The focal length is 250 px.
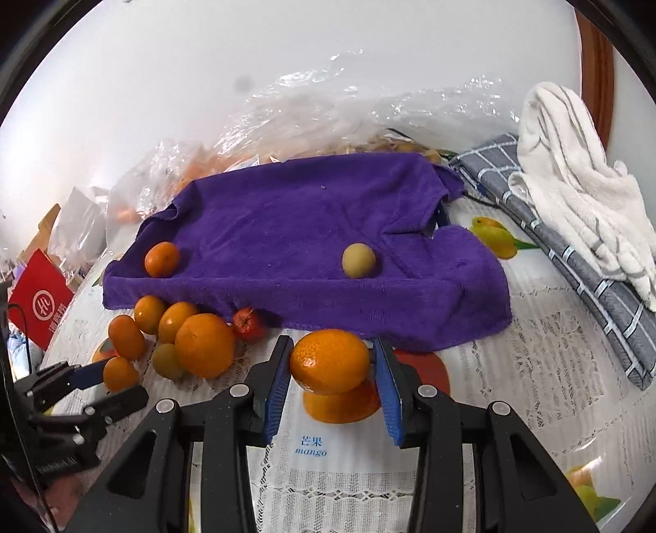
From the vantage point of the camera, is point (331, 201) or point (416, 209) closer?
point (416, 209)

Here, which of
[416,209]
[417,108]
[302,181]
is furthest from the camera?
[302,181]

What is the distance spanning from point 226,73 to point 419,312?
1.461 ft

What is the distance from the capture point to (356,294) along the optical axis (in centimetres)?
13.9

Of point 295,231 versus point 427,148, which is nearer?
point 295,231

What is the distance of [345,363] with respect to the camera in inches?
3.93

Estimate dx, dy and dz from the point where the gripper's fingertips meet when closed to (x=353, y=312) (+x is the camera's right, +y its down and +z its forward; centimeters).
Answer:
(1.1, -1.7, 1.6)

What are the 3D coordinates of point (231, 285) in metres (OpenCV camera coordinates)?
(-0.066, 0.004, 0.154)

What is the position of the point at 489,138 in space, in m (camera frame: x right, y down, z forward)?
(0.211, -0.190, 0.255)

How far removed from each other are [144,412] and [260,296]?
133mm

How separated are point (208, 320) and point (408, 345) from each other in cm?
12.1

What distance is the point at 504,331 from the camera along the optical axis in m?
0.14

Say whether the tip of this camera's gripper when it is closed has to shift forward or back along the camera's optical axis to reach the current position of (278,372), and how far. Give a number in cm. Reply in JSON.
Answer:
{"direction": "back", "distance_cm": 4.3}

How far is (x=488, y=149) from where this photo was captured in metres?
0.24

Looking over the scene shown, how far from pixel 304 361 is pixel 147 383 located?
15.1 cm

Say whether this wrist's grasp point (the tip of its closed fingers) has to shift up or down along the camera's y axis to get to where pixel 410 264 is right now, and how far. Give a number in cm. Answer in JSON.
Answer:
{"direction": "up", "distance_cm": 4.7}

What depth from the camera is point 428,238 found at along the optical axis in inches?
7.47

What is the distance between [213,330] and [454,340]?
145 mm

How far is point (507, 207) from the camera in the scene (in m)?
0.20

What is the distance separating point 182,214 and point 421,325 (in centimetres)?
31.3

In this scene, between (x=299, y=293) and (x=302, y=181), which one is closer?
(x=299, y=293)

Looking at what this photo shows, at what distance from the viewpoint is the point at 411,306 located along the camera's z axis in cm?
13.3

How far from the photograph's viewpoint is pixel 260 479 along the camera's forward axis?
0.10 metres

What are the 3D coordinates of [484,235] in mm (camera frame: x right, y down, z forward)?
(140, -40, 202)

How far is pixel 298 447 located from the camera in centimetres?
11.3

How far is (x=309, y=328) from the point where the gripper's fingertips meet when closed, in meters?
0.04

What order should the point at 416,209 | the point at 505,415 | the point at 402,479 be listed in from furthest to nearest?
1. the point at 416,209
2. the point at 402,479
3. the point at 505,415
